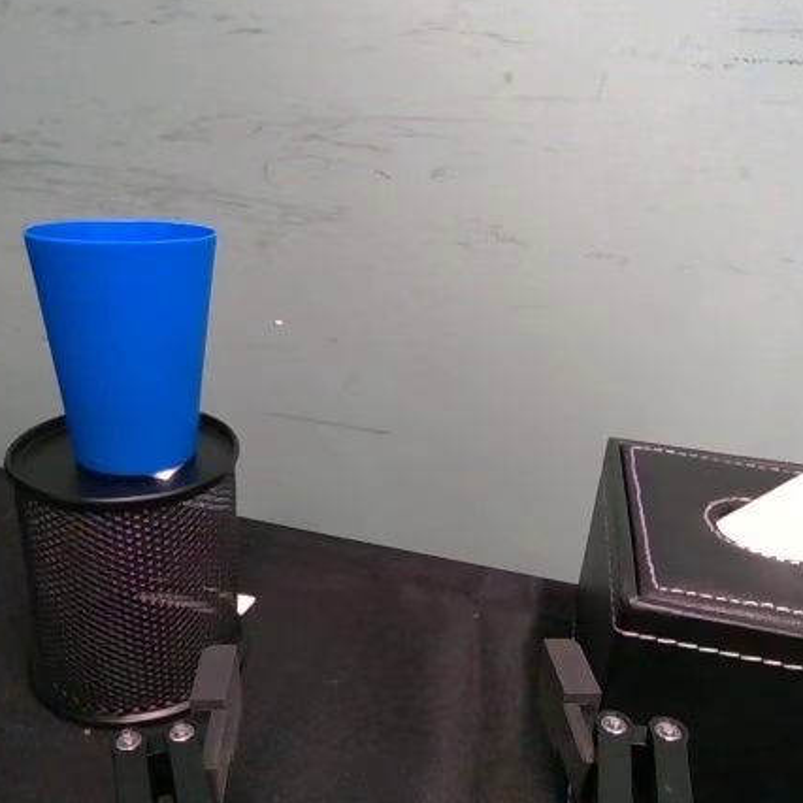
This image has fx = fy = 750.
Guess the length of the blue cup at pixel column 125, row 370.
About 9.2 centimeters, I think.
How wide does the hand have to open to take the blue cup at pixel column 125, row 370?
It's about 4.9 centimeters across.
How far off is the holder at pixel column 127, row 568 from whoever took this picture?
Depth: 24.9 centimeters.
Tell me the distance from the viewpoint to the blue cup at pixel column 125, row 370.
It's roughly 23.8 centimeters from the lens.
